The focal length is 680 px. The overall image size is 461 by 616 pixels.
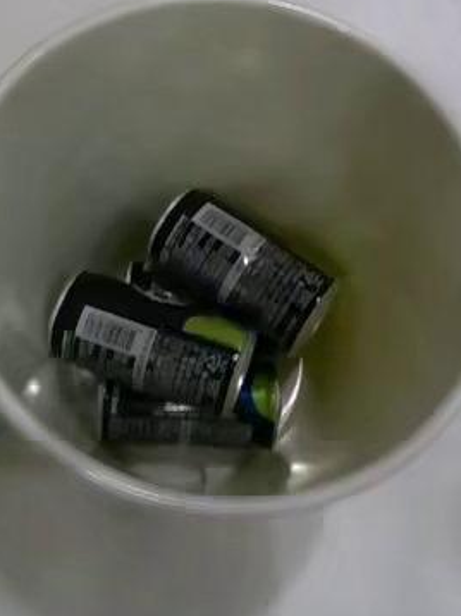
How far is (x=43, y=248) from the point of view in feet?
1.12

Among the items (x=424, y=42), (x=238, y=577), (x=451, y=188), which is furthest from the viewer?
(x=424, y=42)

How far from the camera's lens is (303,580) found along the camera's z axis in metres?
0.43

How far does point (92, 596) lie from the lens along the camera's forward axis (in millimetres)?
412

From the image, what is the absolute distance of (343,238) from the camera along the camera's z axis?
1.231 feet

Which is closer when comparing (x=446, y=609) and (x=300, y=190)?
(x=300, y=190)

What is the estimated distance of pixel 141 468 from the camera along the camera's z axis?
417 mm

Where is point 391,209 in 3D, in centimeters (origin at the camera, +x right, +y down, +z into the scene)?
(7.8, -4.8, 32.5)

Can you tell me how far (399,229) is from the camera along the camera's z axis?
324mm

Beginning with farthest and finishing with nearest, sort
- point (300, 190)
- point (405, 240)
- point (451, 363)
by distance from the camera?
1. point (300, 190)
2. point (405, 240)
3. point (451, 363)

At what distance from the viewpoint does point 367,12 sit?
0.57 metres

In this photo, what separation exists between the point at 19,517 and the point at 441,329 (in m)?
0.28

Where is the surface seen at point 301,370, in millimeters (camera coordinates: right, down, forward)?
(47, 40, 454)

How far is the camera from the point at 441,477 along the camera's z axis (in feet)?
1.50

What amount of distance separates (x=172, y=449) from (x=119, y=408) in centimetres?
4.3

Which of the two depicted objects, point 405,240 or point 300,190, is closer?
point 405,240

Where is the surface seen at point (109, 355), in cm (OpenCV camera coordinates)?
(-6.5, 2.4, 36.8)

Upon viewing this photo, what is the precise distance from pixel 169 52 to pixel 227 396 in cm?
18.0

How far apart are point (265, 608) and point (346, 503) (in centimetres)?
7.9

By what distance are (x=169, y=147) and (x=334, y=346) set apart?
0.508ft

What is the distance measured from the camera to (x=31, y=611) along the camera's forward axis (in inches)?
16.02

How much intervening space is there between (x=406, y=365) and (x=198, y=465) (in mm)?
164

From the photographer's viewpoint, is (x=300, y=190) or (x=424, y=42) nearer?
(x=300, y=190)
